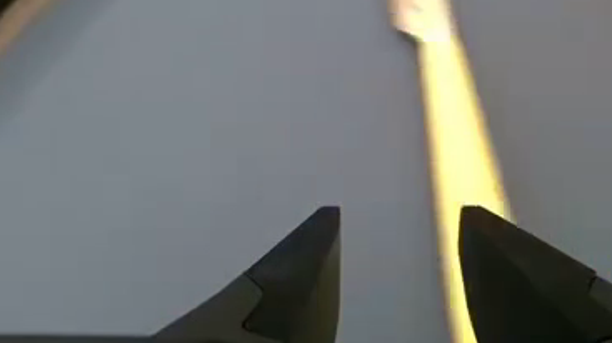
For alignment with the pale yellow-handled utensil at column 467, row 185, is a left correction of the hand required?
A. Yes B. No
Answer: B. No
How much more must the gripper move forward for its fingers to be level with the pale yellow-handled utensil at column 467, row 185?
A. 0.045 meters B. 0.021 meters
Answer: A. 0.045 meters
